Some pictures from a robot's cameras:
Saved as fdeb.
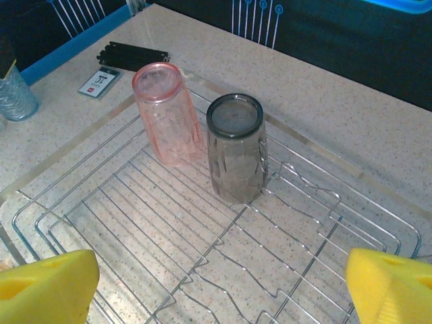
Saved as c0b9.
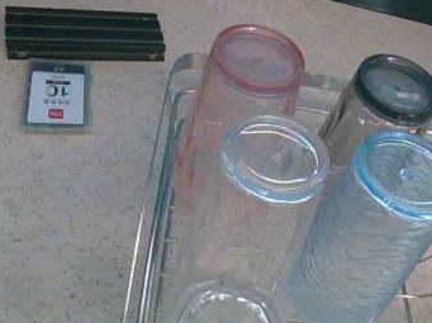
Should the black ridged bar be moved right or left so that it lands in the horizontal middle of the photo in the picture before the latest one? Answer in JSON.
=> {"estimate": "right"}
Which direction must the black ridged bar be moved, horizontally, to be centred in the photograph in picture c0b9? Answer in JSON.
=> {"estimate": "right"}
